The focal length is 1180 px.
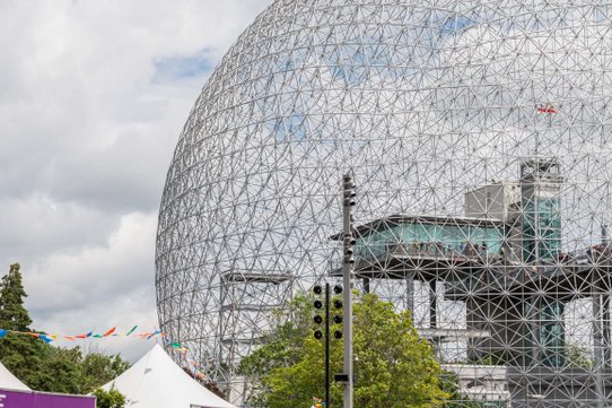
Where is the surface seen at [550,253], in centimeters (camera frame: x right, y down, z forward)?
(1171, 239, 5686)

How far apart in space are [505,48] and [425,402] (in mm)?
21531

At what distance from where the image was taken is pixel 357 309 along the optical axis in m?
48.7

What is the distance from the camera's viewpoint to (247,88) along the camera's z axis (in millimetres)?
68645

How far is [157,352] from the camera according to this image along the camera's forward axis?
33168mm

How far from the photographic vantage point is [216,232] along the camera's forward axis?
6789cm

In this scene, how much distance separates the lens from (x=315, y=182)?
2481 inches

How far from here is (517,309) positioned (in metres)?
58.4

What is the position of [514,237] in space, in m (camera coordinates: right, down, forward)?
(10.08, 1.65, 57.44)

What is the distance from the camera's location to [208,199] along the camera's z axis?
69.2 m

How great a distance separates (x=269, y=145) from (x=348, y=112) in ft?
17.6

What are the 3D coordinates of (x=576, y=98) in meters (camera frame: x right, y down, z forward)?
(13.42, -5.20, 59.13)

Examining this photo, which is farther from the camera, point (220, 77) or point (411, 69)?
point (220, 77)

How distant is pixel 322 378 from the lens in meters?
48.2

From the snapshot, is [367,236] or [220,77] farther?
[220,77]

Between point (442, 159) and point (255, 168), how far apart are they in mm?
11803

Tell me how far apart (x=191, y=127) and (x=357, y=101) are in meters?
15.6

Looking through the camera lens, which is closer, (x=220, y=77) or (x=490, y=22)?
(x=490, y=22)

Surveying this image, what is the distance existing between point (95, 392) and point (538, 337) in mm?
27087

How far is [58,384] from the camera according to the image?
61.9 meters

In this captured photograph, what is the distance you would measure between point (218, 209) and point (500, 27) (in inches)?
744
